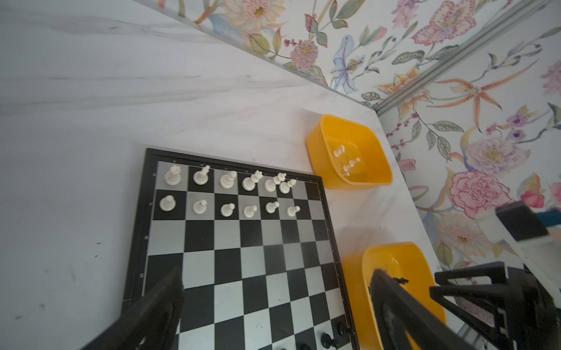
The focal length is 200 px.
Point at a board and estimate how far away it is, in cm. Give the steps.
Pixel: (260, 266)
Edges: (131, 244), (343, 276)
Size in the image = sqrt((343 - 131)^2 + (276 - 244)^2) = 214 px
True size: about 32.0 cm
Distance = focal length * true size / size in the image = 200 * 32.0 / 214 = 29.9 cm
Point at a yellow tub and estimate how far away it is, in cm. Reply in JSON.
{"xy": [336, 131], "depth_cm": 51.9}
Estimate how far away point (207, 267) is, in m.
0.238
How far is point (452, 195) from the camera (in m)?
0.664
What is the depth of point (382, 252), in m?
0.465
